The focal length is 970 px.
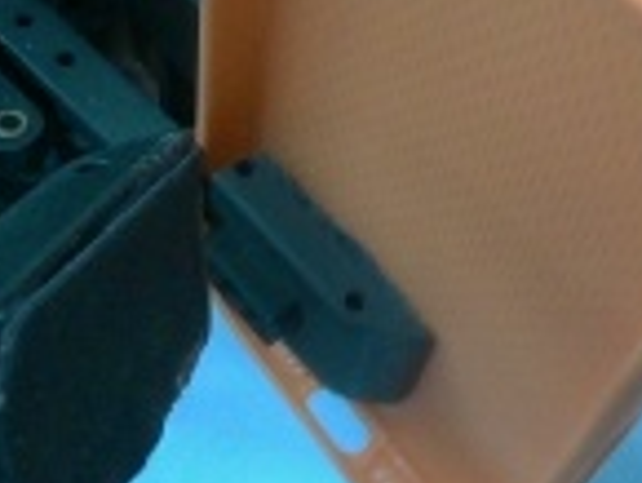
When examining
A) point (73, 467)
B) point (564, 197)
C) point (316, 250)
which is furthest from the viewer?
point (316, 250)

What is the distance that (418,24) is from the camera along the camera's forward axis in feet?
0.369

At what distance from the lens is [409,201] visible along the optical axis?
12.9 centimetres

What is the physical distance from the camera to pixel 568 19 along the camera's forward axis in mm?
93

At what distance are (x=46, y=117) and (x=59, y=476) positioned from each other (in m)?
0.098

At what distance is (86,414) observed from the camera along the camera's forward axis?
0.077 meters

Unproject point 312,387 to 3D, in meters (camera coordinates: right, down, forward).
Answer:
(-0.001, 0.024, 0.167)

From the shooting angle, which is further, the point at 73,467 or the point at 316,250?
the point at 316,250

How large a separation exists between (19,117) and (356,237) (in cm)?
5.5

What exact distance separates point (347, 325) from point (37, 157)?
57mm

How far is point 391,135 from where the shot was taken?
126 mm

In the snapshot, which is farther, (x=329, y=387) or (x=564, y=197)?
(x=329, y=387)

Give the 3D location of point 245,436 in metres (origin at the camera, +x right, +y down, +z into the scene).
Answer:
(-0.021, 0.059, 0.316)

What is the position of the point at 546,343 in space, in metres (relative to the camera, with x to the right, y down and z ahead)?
(0.028, 0.013, 0.117)

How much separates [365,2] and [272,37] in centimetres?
2.4

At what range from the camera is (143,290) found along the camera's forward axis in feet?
0.275

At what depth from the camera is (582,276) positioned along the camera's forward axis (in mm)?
107

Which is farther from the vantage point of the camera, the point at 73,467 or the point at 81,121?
the point at 81,121

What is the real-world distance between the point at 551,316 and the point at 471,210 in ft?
0.053

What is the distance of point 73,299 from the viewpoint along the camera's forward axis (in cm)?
7.4

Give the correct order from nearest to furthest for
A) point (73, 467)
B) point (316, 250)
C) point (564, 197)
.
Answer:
1. point (73, 467)
2. point (564, 197)
3. point (316, 250)

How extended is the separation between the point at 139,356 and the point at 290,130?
0.067m

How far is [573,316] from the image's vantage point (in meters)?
0.111
